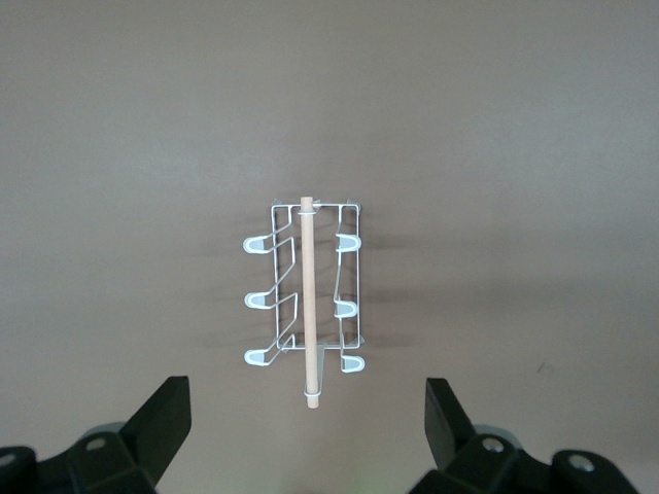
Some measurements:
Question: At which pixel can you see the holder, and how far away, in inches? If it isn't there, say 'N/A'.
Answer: [309, 392], 18.4 inches

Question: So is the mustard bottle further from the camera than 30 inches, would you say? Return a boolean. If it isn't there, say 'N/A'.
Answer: N/A

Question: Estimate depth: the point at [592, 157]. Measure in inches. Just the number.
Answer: 23.5

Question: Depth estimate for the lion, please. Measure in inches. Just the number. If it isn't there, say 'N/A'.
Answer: N/A

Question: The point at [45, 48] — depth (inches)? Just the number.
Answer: 23.2

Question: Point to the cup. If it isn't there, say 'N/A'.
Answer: N/A

